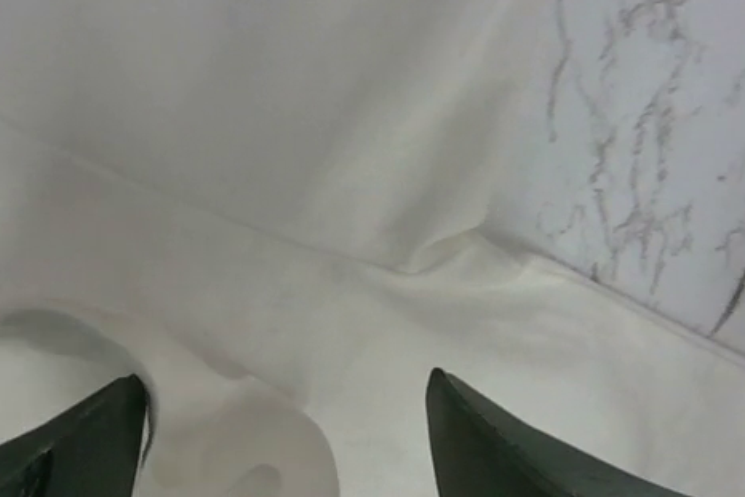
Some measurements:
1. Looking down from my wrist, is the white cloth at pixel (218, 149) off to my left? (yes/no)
Yes.
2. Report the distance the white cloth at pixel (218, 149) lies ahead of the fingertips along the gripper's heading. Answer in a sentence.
The forward distance from the fingertips along the gripper's pointing direction to the white cloth at pixel (218, 149) is 64 mm.
